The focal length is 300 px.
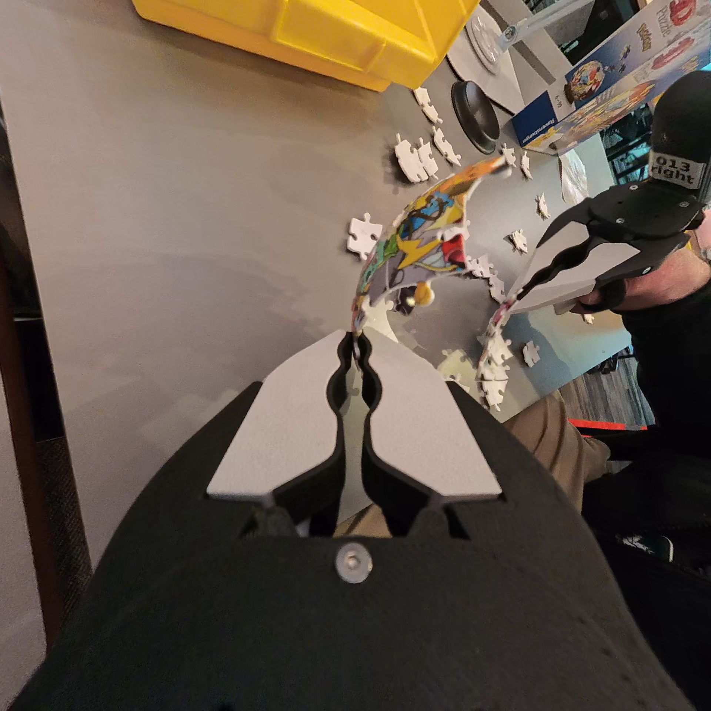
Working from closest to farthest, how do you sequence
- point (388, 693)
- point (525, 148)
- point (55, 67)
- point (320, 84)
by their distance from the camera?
point (388, 693), point (55, 67), point (320, 84), point (525, 148)

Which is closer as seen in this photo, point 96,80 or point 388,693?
point 388,693

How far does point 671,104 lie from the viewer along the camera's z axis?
0.20m

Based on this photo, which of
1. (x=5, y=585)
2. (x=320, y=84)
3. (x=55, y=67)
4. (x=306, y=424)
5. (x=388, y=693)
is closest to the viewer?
(x=388, y=693)

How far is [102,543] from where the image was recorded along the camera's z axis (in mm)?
111

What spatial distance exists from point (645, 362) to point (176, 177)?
492mm

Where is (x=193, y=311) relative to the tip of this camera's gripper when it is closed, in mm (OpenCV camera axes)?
(-78, -11, 1)

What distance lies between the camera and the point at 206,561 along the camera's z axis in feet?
0.16

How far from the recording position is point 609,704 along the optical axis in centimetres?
3.6

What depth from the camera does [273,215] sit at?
18.0 cm

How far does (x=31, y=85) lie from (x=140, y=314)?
10.2 centimetres

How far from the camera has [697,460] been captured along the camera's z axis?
33.3 centimetres

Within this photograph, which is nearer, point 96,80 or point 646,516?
point 96,80

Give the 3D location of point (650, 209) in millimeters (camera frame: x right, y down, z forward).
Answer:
(245, -122, 248)

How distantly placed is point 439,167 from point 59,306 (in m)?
0.33

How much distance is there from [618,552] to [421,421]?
1.191 ft

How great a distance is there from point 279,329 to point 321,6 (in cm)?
17.6

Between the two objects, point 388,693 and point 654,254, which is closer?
point 388,693

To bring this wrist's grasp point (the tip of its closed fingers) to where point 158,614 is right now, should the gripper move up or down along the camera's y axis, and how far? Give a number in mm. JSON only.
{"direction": "down", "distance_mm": 48}

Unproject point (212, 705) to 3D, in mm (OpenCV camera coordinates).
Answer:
(-17, 42, 36)

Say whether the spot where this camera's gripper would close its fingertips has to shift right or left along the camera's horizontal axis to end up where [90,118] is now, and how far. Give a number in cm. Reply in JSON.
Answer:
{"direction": "left", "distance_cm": 11.9}

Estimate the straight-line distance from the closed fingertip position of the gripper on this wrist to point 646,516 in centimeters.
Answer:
38.1

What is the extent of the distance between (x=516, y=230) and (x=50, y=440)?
18.56 inches

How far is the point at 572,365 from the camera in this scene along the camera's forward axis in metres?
0.41

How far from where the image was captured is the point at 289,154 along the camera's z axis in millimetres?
195

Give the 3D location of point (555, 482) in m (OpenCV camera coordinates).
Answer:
(0.044, 0.028, 0.065)

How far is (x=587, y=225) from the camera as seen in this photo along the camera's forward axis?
26.9cm
